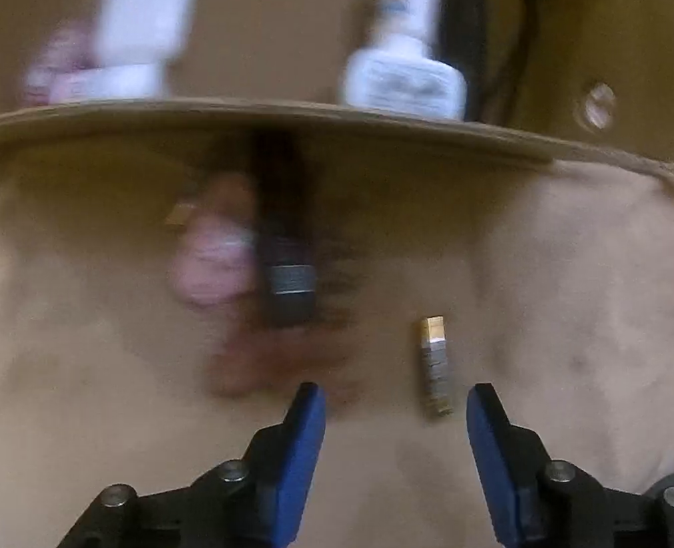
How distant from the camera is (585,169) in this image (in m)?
0.190

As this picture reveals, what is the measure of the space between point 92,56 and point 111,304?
0.365 ft

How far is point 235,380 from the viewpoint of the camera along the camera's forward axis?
15.9 centimetres

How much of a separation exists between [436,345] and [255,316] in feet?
0.255

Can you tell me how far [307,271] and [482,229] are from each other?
85 mm

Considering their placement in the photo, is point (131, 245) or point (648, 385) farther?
point (648, 385)

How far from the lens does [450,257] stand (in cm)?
17.7

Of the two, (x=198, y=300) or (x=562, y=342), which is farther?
(x=562, y=342)

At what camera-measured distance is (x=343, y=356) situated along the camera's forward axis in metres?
0.166

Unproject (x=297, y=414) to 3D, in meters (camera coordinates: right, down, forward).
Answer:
(-0.011, 0.036, 0.102)

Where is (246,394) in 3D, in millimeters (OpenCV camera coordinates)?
(-38, 48, 159)

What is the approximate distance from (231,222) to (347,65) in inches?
3.53

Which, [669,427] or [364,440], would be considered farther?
[669,427]

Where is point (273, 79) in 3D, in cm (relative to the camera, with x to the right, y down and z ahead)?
(-3.1, -8.8, 17.1)

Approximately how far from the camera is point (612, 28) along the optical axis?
0.426 feet

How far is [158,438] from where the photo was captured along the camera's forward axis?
15.2 centimetres

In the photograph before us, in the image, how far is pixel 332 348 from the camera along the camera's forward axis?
0.166m

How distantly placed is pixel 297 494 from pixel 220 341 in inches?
3.48

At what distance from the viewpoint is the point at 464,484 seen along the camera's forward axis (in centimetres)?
16.9

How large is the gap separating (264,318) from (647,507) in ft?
0.469

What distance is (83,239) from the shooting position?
0.505 ft
